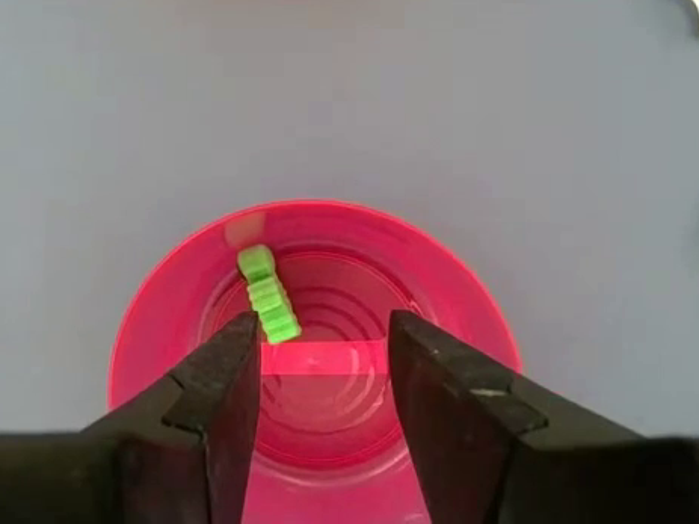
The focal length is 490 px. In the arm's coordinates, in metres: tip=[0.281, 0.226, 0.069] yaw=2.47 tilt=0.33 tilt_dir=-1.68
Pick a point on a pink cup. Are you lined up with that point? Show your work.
Pink cup: at (363, 268)
Going straight down, the gripper lands at: (346, 286)
Error right in the picture ~ 0.006 m
Error up in the picture ~ 0.006 m
Picture right, in the arm's axes = (cos(yaw), sin(yaw)) = (cos(2.47), sin(2.47)) = (-0.783, 0.622)
Picture up, in the arm's axes = (-sin(yaw), cos(yaw)) = (-0.622, -0.783)
Move = error right * picture right + error up * picture up = 0.006 * (-0.783, 0.622) + 0.006 * (-0.622, -0.783) = (-0.008, -0.001) m
Target = tip + move = (0.281, 0.226) + (-0.008, -0.001) = (0.273, 0.225) m
Distance to move = sqrt((-0.008)**2 + (-0.001)**2) = 0.008 m
Lined up (within 0.02 m)? 0.008 < 0.02, so yes
